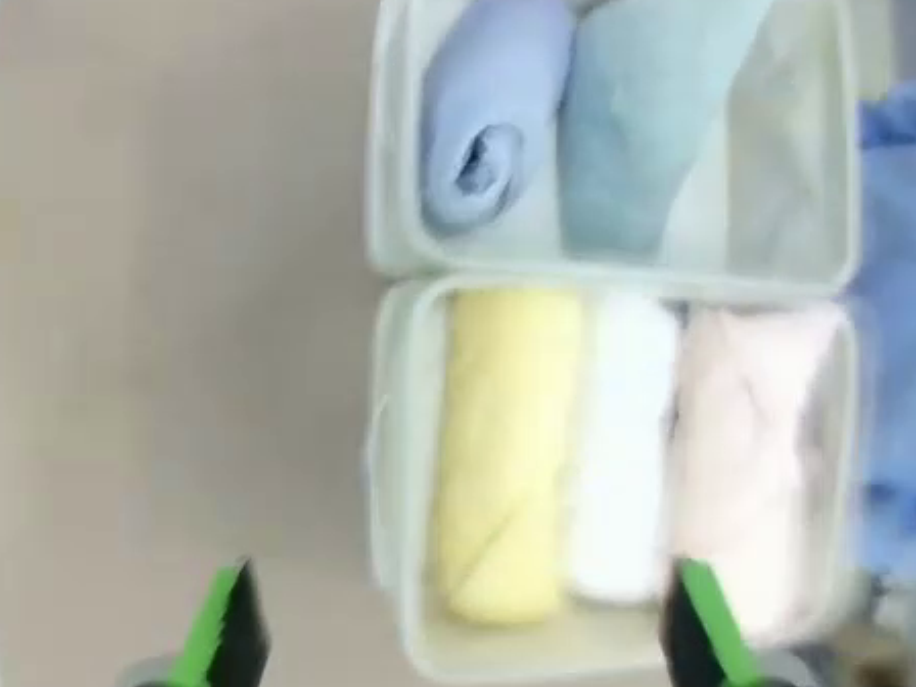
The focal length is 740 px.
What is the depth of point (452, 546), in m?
0.45
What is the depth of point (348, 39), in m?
0.47
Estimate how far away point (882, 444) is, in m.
0.53
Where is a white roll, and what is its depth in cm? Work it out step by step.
Pixel: (620, 510)
Endpoints: (580, 445), (663, 451)
Span in the image = sqrt((663 - 580)**2 + (451 - 445)**2) = 83 px
Physical span ~ 5.3 cm
Distance = focal length * physical span / span in the image = 740 * 5.3 / 83 = 47.3 cm
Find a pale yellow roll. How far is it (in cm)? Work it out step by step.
Pixel: (516, 340)
Endpoints: (440, 450), (566, 461)
Span in the image = sqrt((566 - 440)**2 + (461 - 450)**2) = 126 px
Physical span ~ 7.9 cm
Distance = focal length * physical span / span in the image = 740 * 7.9 / 126 = 46.4 cm
